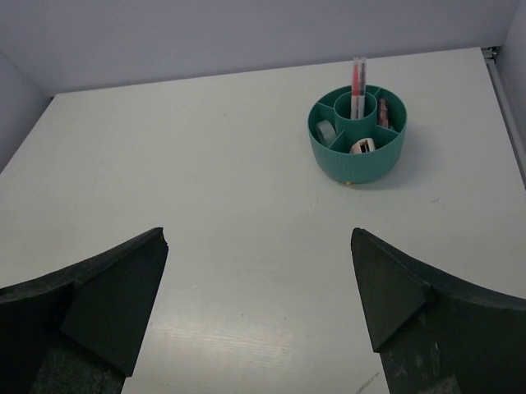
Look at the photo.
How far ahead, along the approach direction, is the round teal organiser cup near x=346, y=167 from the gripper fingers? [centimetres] 26.2 centimetres
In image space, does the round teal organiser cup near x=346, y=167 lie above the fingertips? yes
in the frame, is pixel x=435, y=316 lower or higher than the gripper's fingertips lower
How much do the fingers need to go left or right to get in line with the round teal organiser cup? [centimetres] 11.8 centimetres to the right
